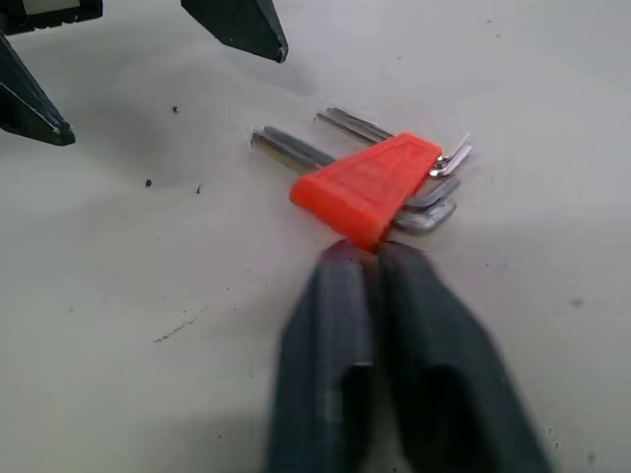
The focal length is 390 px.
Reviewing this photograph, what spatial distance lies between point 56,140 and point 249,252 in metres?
0.055

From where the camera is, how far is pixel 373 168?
11.0 cm

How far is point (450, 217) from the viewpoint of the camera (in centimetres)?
10.6

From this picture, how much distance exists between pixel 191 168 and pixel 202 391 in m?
0.072

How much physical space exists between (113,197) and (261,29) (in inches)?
2.82

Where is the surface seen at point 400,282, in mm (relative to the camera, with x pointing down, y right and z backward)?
(9, 18, -77)

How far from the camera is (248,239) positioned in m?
0.107

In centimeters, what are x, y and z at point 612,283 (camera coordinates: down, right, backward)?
(1.2, 7.5, -9.6)

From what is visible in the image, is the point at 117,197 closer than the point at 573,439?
No

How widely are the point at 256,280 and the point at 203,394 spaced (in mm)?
30

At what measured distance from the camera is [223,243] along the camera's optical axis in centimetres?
10.7

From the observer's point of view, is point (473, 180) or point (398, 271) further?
point (473, 180)

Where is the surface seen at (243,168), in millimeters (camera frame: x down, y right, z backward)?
(-22, -22, -127)

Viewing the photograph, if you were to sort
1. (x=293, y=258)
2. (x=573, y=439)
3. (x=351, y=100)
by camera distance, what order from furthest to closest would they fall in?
(x=351, y=100), (x=293, y=258), (x=573, y=439)

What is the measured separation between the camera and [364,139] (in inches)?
5.20

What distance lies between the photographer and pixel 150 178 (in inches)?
4.94

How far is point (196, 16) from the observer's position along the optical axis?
0.136 m

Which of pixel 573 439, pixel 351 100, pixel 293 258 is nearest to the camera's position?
pixel 573 439

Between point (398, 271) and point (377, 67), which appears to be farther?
point (377, 67)

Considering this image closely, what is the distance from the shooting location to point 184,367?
90 mm

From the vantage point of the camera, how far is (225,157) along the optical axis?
13.0cm

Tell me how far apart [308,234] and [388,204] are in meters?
0.023

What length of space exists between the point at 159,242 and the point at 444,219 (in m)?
0.079
